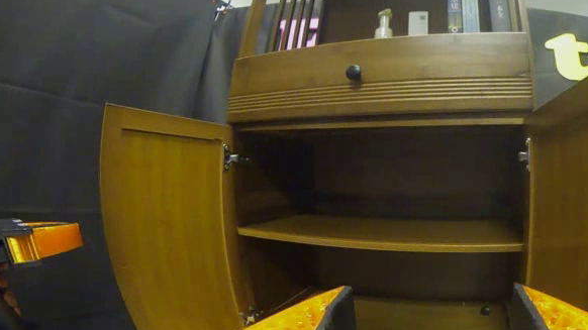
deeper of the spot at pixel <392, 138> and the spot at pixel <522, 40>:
The spot at pixel <392, 138>.
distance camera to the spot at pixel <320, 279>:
93.4 cm.
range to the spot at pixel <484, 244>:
40.2 cm.
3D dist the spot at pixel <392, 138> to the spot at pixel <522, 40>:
47.6 cm.
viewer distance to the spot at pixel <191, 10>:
121.9 cm.
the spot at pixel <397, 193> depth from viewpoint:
82.3 cm.
